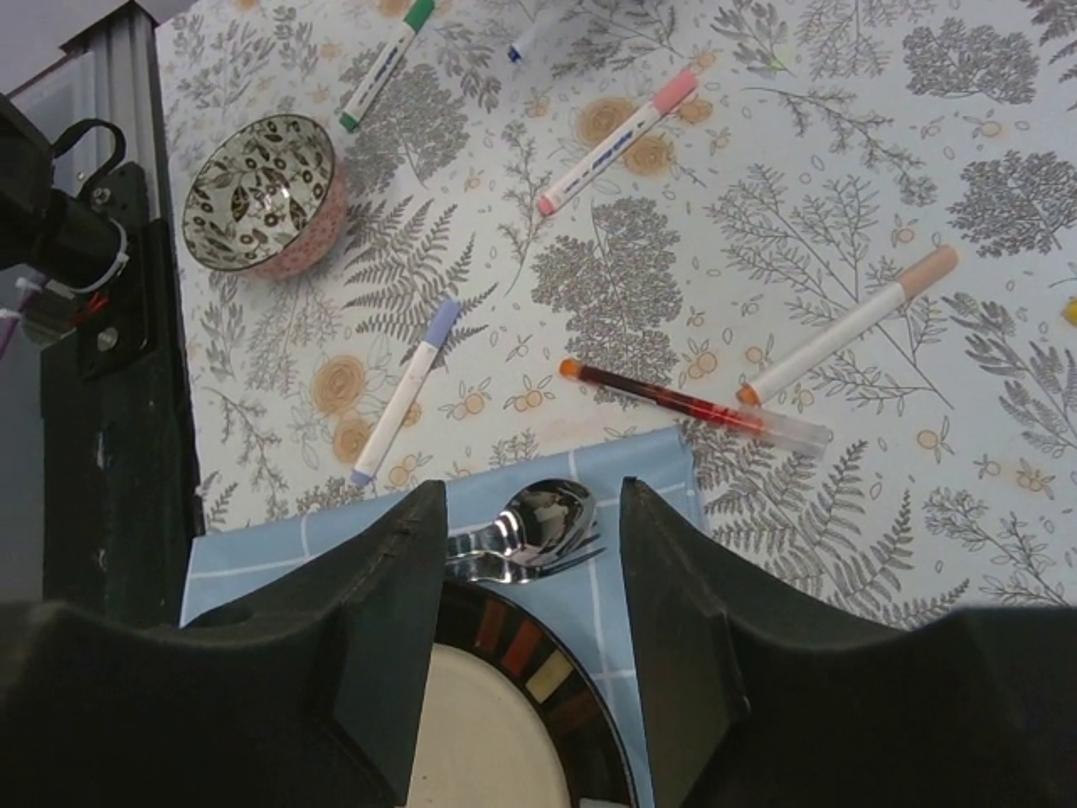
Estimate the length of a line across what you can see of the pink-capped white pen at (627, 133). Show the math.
Physical size ≈ 12.6 cm
Edge pixels: (540, 212), (694, 74)
Apparent size = √((694 − 540)² + (212 − 74)²) = 207 px
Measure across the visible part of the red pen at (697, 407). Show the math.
Physical size ≈ 14.1 cm
Edge pixels: (559, 368), (826, 444)
Apparent size = √((826 − 559)² + (444 − 368)²) = 278 px
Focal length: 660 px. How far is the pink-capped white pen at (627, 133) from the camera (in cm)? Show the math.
Depth = focal length × physical size / apparent size = 660 × 12.6 / 207 = 40.2 cm
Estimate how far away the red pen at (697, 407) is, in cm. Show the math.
Depth = focal length × physical size / apparent size = 660 × 14.1 / 278 = 33.5 cm
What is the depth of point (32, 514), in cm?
47.6
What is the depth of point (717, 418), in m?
0.327
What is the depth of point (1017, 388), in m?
0.294
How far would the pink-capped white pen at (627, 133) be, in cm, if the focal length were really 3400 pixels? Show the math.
Depth = focal length × physical size / apparent size = 3400 × 12.6 / 207 = 207.0 cm
